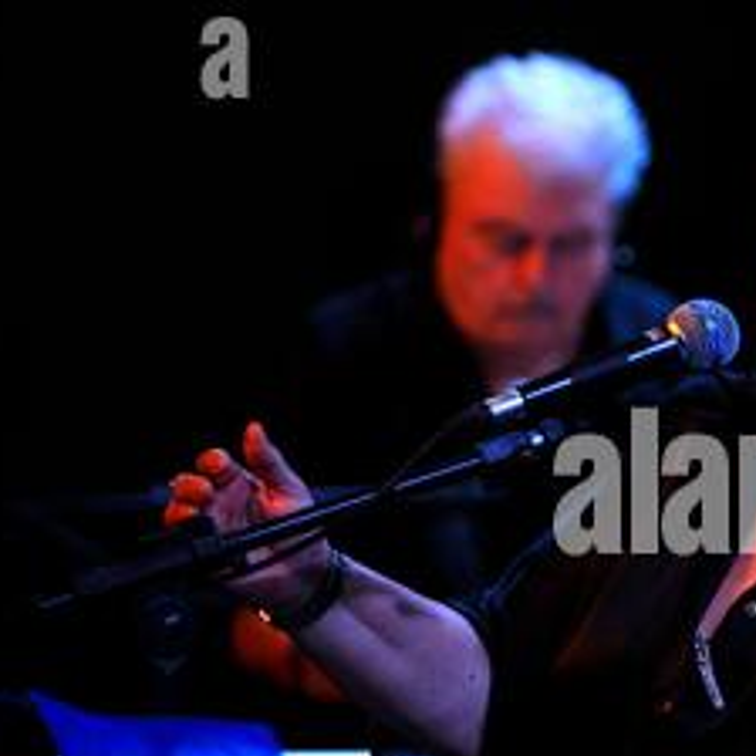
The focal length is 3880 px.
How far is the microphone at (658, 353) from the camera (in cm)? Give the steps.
Edges: (477, 409), (742, 334)
Physical size across the line of sight ≈ 29.9 cm
Size in pixels = sqrt((742 - 477)^2 + (409 - 334)^2) = 275 px
Depth = focal length * physical size / size in pixels = 3880 * 29.9 / 275 = 421.9 cm
